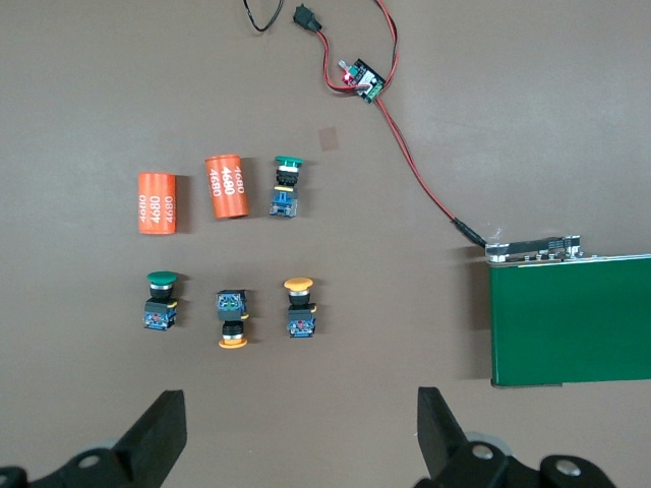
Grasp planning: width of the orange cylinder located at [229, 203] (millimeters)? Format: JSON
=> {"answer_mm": 43}
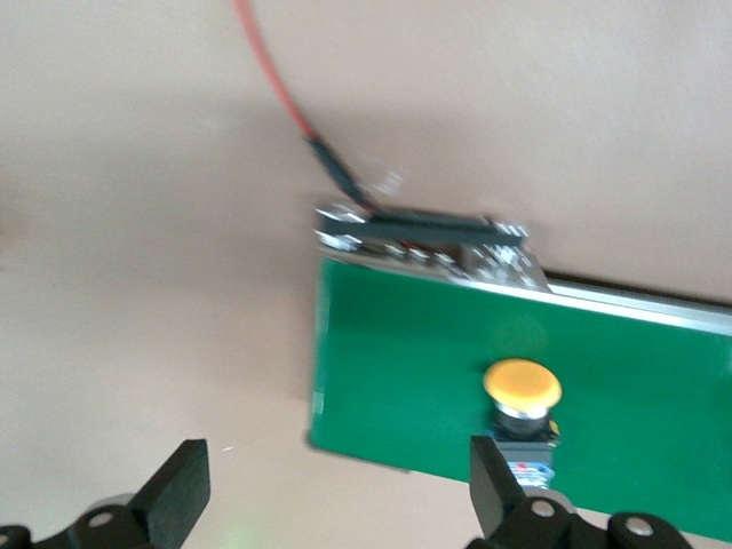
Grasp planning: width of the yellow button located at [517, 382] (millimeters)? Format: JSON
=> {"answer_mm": 29}
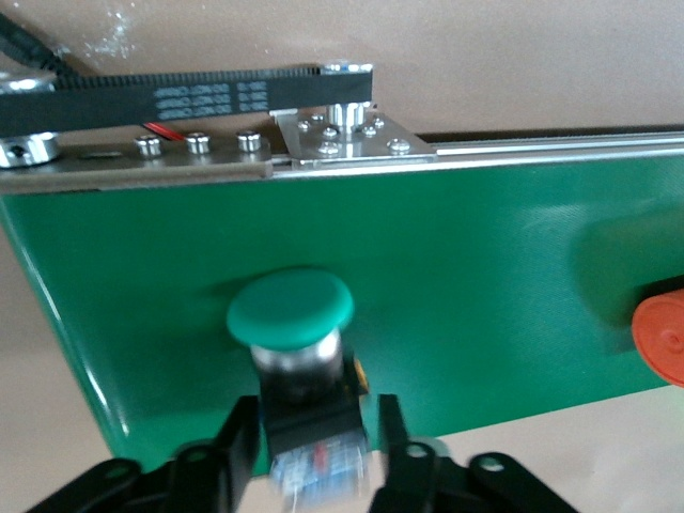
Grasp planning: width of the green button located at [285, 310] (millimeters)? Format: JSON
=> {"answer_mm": 41}
